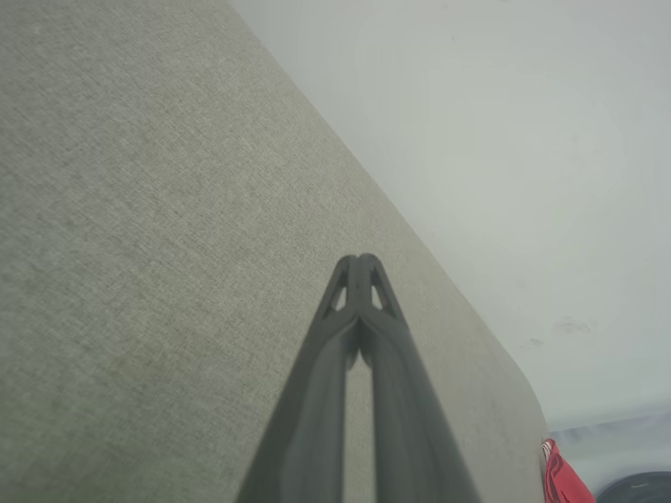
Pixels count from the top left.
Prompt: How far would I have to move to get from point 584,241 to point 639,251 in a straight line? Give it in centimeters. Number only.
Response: 11.8

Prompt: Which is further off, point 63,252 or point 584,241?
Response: point 584,241

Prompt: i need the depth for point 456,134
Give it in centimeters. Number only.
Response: 55.6

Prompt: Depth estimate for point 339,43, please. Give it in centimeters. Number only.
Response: 50.8

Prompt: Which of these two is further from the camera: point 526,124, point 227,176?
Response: point 526,124

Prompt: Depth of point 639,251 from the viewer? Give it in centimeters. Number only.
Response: 61.7

